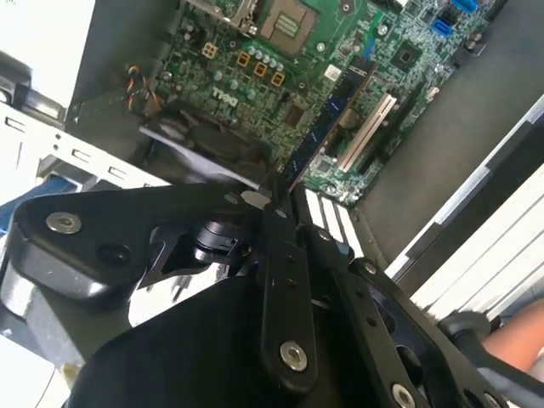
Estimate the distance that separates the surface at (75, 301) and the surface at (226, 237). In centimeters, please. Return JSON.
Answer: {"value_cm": 4.8}
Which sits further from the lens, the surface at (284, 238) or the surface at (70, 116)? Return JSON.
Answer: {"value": "surface at (70, 116)"}
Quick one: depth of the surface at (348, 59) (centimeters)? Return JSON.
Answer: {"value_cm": 31.7}
